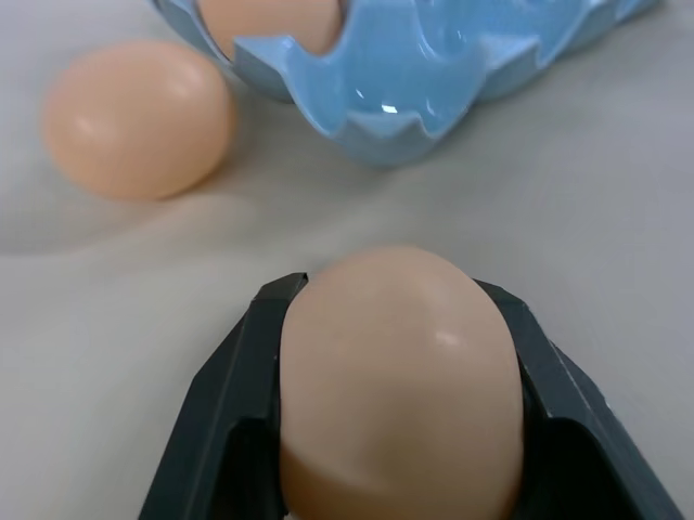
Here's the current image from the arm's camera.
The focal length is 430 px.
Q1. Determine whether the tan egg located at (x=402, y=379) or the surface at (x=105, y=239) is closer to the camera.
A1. the tan egg located at (x=402, y=379)

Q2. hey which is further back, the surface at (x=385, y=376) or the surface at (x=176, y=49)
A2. the surface at (x=176, y=49)

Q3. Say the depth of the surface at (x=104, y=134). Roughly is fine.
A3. 10cm

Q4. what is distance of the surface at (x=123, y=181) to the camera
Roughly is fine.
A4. 11cm

